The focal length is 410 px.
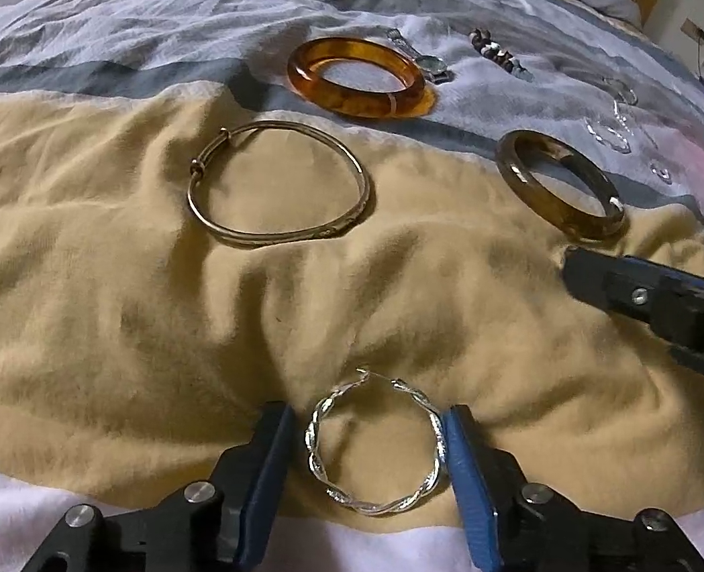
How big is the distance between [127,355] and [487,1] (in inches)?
23.22

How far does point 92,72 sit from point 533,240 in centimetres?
23.9

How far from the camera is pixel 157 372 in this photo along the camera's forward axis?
98 millimetres

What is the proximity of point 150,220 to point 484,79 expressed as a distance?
9.02 inches

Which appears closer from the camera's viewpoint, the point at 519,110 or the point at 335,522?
the point at 335,522

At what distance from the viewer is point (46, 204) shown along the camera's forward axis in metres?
0.123

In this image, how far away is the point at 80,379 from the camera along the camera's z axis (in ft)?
0.304

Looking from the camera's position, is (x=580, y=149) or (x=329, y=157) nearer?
(x=329, y=157)

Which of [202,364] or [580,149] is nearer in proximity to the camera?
[202,364]

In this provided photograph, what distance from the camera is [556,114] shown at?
0.242 meters

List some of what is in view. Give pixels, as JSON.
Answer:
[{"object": "twisted silver hoop earring", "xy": [430, 418]}]

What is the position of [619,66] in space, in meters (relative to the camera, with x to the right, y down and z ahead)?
(0.388, -0.332, 0.453)

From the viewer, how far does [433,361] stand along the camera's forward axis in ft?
0.378

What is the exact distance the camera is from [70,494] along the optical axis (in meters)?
0.075

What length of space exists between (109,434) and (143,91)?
16.2cm

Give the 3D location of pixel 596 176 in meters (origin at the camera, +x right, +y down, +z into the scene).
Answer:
(0.136, -0.063, 0.198)

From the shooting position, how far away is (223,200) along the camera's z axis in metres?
0.143

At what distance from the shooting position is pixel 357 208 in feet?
0.483
